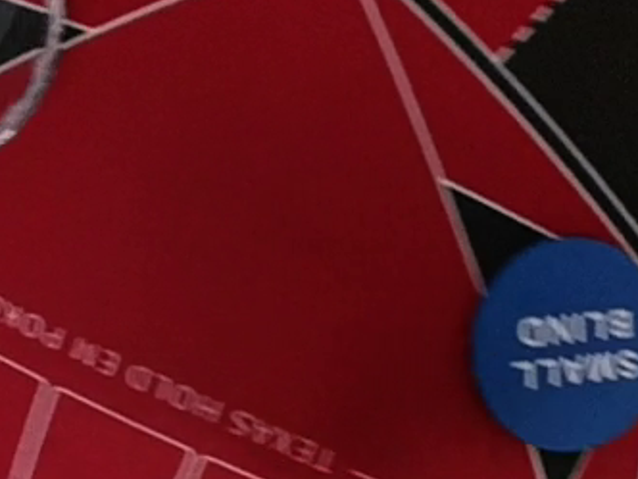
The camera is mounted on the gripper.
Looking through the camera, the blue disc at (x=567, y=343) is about 0.140 m away.
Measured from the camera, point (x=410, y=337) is 0.142 m away.
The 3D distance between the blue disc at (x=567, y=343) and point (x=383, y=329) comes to 0.042 m.
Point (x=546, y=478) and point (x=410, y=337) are 0.048 m apart.
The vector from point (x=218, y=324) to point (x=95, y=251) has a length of 0.032 m.
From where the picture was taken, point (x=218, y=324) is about 0.142 m away.
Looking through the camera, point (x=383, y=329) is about 0.142 m away.
